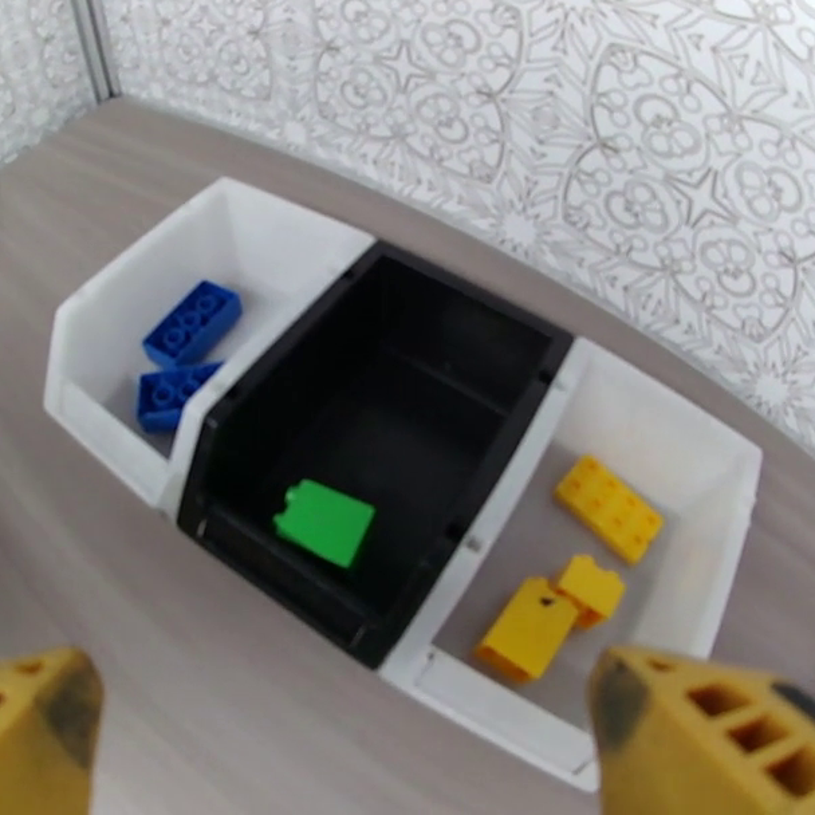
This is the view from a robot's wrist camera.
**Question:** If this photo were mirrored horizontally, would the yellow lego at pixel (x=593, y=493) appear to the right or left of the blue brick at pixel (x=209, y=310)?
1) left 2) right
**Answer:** 1

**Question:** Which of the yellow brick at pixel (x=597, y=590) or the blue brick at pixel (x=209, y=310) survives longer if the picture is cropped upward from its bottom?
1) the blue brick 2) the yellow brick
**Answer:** 1

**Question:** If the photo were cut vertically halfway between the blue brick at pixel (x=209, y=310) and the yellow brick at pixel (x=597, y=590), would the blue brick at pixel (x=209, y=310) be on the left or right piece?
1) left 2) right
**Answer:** 1

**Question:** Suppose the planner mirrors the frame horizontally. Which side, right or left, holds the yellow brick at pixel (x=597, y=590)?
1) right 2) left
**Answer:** 2

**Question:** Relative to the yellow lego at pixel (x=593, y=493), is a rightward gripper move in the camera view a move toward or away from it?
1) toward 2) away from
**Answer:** 1

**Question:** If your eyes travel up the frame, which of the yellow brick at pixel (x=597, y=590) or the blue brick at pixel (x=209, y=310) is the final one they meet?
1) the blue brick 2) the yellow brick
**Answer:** 1

